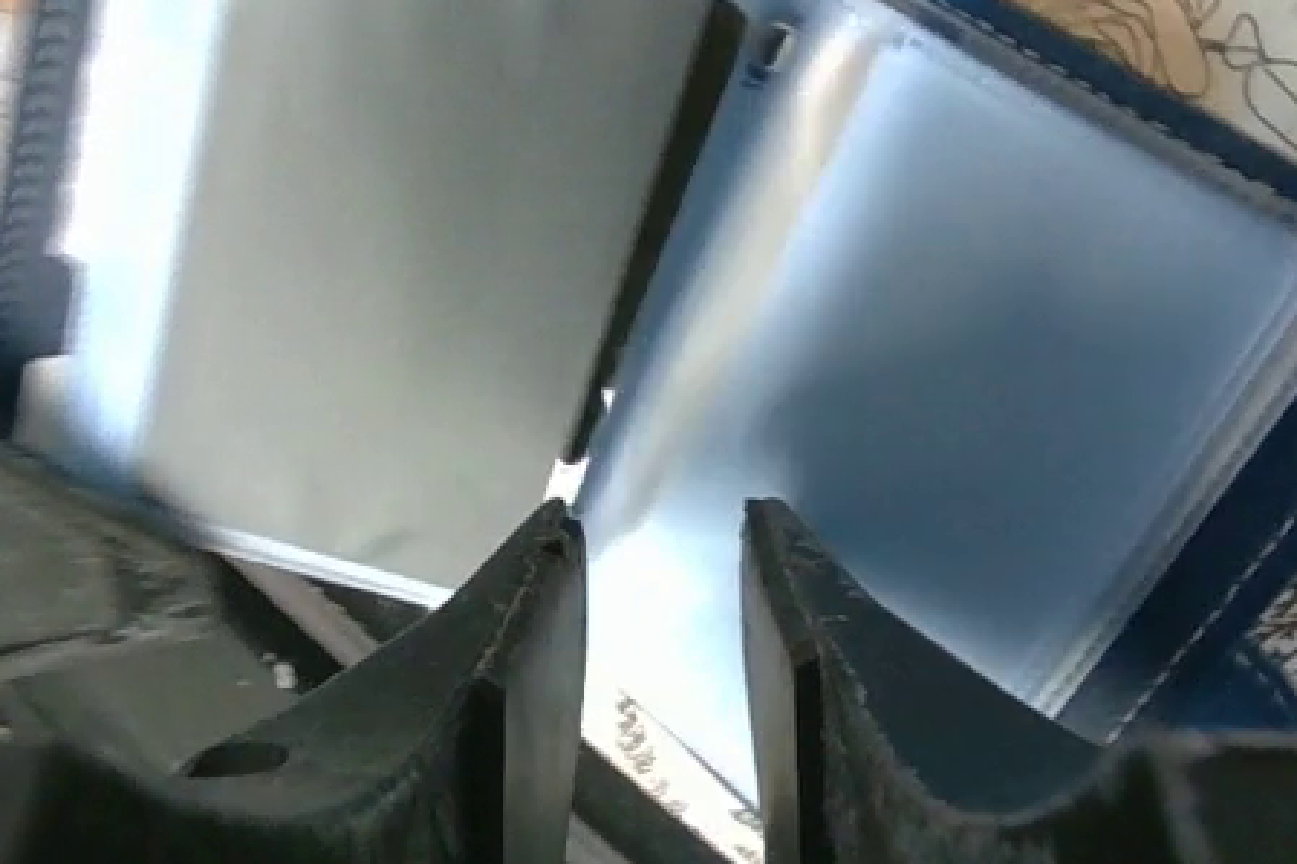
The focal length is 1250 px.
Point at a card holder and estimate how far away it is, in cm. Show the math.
Location: (553, 180)
Endpoints: (38, 9), (1292, 574)
Span in the image = sqrt((1292 - 38)^2 + (574 - 9)^2) = 1375 px
Real span ≈ 14.2 cm
Distance = focal length * real span / span in the image = 1250 * 14.2 / 1375 = 12.9 cm
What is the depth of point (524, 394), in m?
0.149
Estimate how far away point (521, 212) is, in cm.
13.9
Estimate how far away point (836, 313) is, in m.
0.137
